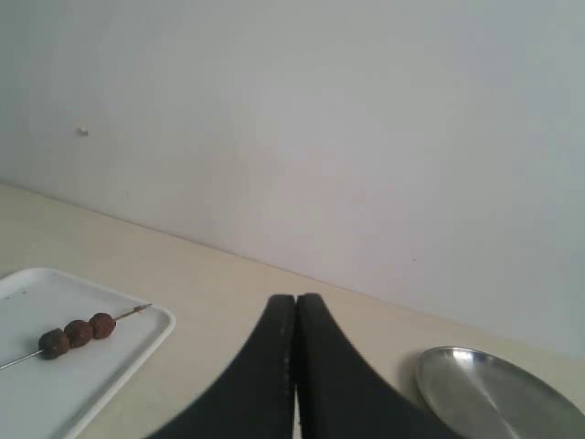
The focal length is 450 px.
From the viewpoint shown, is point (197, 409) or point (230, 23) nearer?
point (197, 409)

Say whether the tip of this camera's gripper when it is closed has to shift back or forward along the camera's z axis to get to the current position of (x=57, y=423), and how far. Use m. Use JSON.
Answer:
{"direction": "forward", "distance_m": 0.226}

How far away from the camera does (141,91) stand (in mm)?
620

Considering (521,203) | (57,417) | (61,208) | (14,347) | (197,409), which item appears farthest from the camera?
(61,208)

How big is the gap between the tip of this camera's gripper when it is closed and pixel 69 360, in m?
0.368

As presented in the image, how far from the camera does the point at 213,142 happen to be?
0.625m

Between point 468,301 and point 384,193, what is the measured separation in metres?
0.196

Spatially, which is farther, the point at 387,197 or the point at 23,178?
the point at 23,178

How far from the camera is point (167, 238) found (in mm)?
687

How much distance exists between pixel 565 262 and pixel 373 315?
0.253m

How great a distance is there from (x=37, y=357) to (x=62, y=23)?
436mm

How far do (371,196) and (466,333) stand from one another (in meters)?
0.238

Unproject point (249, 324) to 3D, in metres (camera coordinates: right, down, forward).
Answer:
(-0.049, 0.144, 0.531)

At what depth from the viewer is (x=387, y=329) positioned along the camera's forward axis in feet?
1.939

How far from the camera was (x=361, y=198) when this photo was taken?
23.96 inches

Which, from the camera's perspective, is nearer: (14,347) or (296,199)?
(14,347)

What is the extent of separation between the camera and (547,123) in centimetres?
52.5

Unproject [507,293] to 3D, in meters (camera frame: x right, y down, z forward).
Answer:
(0.293, 0.123, 0.614)

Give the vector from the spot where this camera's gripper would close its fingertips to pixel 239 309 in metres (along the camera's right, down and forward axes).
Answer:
(-0.065, 0.099, 0.434)

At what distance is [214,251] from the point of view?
686 mm

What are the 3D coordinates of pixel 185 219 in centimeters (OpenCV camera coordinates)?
(-16.0, 2.6, 67.9)

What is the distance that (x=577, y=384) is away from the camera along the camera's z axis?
1.923ft

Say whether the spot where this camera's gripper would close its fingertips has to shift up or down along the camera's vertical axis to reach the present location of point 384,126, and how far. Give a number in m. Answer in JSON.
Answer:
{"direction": "up", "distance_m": 0.128}

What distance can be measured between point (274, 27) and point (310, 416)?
0.538m

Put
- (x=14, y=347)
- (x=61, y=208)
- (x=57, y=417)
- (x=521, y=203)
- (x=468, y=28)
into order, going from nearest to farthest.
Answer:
(x=57, y=417), (x=14, y=347), (x=468, y=28), (x=521, y=203), (x=61, y=208)

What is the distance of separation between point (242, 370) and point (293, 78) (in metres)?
0.523

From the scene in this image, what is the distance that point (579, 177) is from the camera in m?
0.539
